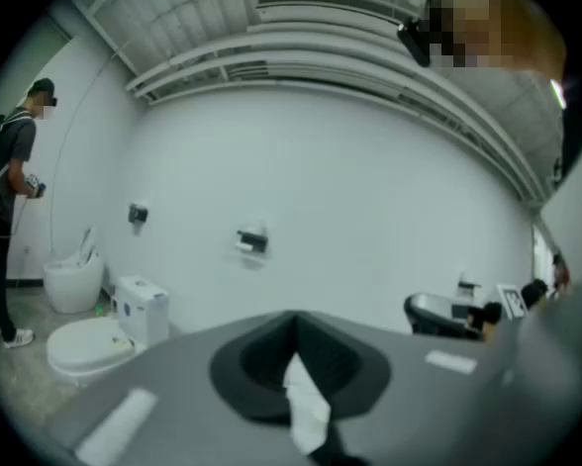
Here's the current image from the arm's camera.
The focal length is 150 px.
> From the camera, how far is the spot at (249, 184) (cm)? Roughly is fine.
about 99 cm
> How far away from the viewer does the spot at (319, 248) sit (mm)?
about 901 mm
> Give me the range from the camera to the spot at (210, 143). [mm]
about 1056 mm
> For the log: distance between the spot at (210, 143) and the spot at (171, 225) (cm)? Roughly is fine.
about 73 cm
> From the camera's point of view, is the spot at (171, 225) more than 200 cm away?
no
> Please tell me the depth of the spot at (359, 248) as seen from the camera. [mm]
about 885 mm
